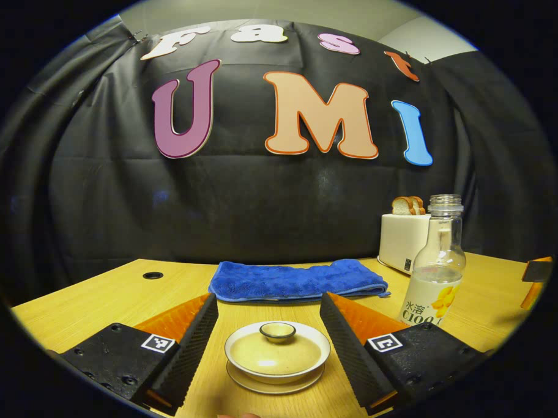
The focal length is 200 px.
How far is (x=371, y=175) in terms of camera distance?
1.672 feet

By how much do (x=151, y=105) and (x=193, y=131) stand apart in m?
0.26

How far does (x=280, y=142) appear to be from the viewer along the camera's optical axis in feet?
1.48

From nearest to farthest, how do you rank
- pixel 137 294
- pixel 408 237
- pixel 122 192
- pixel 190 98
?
pixel 137 294 → pixel 408 237 → pixel 190 98 → pixel 122 192

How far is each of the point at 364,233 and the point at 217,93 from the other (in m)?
0.62

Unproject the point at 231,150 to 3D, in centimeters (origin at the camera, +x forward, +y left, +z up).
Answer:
(46.6, 11.9, 17.1)

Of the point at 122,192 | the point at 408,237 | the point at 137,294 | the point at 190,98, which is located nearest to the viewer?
the point at 137,294

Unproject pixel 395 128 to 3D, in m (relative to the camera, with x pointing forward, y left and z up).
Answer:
(0.507, -0.384, 0.298)

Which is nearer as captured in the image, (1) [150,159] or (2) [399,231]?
(2) [399,231]

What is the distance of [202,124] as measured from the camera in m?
0.39

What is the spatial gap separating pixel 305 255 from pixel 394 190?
13.67 inches

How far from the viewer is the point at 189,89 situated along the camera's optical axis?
405mm

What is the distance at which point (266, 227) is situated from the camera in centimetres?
50.6

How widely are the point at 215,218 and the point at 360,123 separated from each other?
1.685 ft

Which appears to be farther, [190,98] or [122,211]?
[122,211]

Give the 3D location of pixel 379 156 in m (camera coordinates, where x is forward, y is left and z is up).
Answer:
(0.507, -0.297, 0.178)

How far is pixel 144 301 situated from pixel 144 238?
302 mm

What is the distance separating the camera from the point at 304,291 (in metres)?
0.29

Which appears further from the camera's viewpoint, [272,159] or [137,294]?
[272,159]

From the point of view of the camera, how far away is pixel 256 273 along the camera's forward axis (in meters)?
0.38

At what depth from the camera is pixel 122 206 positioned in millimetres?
452

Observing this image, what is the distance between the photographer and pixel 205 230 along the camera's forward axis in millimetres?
500

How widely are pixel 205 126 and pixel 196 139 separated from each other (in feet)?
0.15
